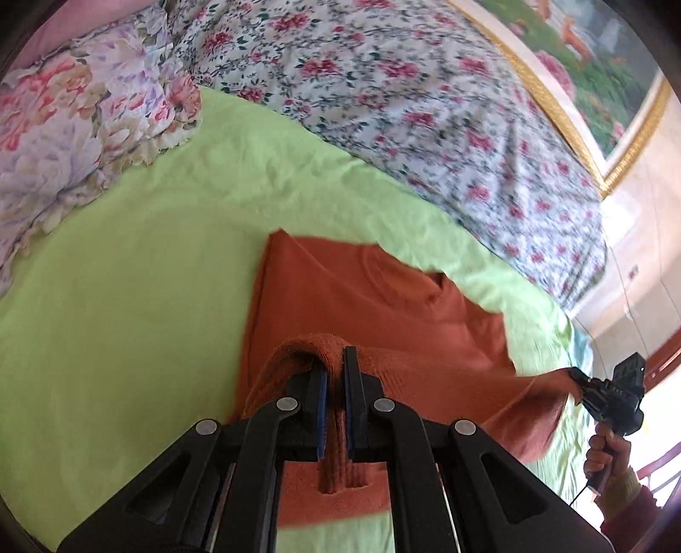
Let me check the distance from point (241, 144) to point (462, 211). I need it in inches. A rough figure will do.
15
Under 20 inches from the camera, point (241, 144)? Write 1 for yes and 0 for no.
1
I'd like the distance from the camera to point (354, 427). I need it in inches. A rough figure will do.
3
Looking at this photo, what's the depth of point (216, 343), in inches? A rough figure will do.
9
what is distance of point (367, 326) to the camera
I need it in inches. A rough figure will do.
12
Camera-to-point (495, 143) range, in inches? A rough figure will do.
13
What is the distance between the camera and point (462, 211), in inches? A rough figure will do.
17
